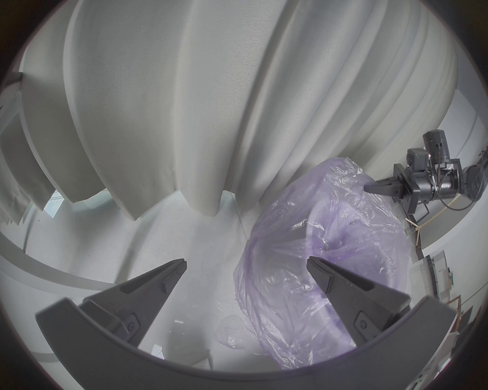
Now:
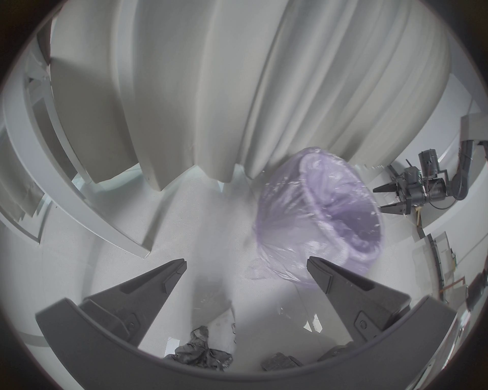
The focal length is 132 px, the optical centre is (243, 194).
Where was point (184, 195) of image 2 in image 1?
[162, 226]
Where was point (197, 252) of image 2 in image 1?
[173, 297]
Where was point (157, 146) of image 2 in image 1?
[123, 176]
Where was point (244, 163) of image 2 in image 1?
[236, 190]
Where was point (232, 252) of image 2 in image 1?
[213, 299]
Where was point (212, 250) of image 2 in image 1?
[191, 296]
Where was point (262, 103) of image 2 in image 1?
[260, 120]
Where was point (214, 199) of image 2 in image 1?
[197, 233]
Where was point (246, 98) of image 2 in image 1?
[233, 117]
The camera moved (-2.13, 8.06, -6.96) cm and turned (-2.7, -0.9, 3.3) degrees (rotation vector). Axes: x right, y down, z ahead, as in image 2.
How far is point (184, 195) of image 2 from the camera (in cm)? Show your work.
Same point in image 1: (162, 226)
Lens distortion: too large to triangulate
Depth ~ 38.9 cm
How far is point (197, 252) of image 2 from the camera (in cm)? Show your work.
Same point in image 1: (173, 297)
Lens distortion: too large to triangulate
Depth ~ 30.7 cm
